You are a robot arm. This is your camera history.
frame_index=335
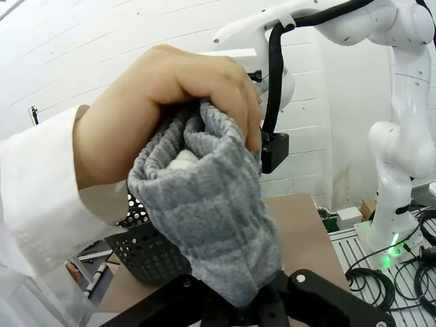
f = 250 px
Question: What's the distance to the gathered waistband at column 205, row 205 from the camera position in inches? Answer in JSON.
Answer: {"answer_in": 3.1}

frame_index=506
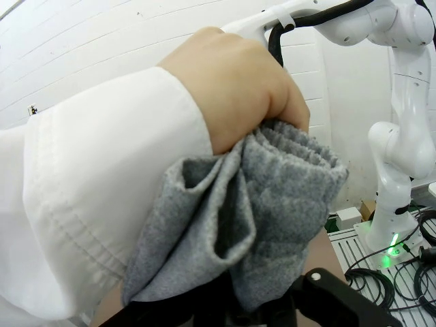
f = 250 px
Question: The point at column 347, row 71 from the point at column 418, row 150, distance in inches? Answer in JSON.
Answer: {"answer_in": 47.5}

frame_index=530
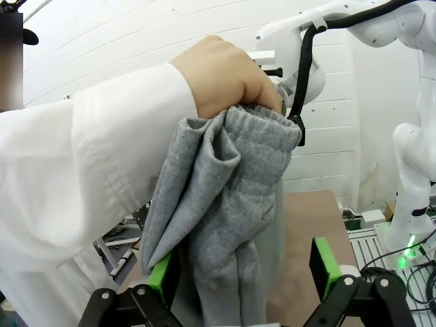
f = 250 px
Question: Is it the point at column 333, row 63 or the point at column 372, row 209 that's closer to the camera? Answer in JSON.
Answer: {"answer": "point at column 333, row 63"}

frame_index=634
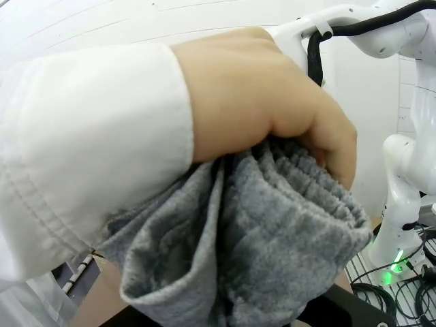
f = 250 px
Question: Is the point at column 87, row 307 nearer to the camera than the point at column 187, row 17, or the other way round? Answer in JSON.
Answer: {"answer": "point at column 87, row 307"}

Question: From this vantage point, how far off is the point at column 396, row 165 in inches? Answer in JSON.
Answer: {"answer_in": 20.8}

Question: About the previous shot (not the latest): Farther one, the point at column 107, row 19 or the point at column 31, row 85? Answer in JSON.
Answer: {"answer": "point at column 31, row 85"}

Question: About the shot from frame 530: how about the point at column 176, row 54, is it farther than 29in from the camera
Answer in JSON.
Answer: {"answer": true}

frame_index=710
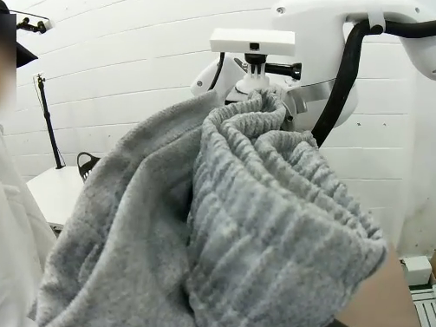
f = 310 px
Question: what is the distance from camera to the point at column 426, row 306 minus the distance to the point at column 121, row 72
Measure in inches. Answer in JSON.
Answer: {"answer_in": -42.2}

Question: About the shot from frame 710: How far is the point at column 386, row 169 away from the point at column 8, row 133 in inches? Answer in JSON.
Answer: {"answer_in": 105.7}

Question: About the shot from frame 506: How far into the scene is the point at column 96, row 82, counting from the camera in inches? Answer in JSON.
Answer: {"answer_in": 64.1}

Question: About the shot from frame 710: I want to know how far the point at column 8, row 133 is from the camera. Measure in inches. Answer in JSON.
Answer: {"answer_in": 82.9}

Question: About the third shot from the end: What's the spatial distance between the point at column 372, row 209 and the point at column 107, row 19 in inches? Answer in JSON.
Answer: {"answer_in": 102.1}

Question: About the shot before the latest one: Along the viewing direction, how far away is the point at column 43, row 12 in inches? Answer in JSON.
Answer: {"answer_in": 53.8}

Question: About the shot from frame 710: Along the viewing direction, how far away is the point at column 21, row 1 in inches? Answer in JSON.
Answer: {"answer_in": 65.1}

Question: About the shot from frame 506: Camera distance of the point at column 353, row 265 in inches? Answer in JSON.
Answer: {"answer_in": 23.7}

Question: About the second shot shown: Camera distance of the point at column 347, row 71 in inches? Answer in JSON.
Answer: {"answer_in": 55.9}

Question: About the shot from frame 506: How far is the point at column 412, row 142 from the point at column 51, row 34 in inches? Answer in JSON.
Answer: {"answer_in": 90.1}

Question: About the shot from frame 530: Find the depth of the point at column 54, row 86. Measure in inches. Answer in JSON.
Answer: {"answer_in": 75.4}

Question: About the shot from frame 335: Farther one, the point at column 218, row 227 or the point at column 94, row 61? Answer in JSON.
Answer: {"answer": "point at column 94, row 61"}

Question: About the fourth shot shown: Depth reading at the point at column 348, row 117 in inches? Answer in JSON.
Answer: {"answer_in": 58.7}

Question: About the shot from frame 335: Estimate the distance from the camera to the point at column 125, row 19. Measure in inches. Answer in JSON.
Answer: {"answer_in": 56.9}

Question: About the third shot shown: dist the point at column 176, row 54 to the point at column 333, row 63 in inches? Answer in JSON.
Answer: {"answer_in": 43.1}

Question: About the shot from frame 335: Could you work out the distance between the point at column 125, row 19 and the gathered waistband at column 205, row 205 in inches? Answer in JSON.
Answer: {"answer_in": 72.5}

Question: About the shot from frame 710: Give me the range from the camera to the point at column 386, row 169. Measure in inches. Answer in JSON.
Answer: {"answer_in": 63.0}

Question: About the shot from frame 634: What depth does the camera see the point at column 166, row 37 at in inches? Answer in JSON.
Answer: {"answer_in": 58.2}

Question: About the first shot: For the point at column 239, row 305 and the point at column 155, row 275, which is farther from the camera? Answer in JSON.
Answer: {"answer": "point at column 155, row 275"}

